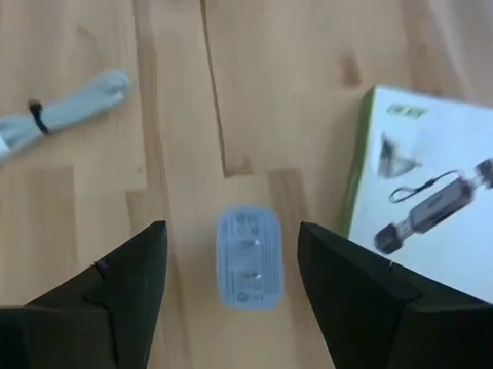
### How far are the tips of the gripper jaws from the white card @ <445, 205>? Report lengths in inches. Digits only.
4.8

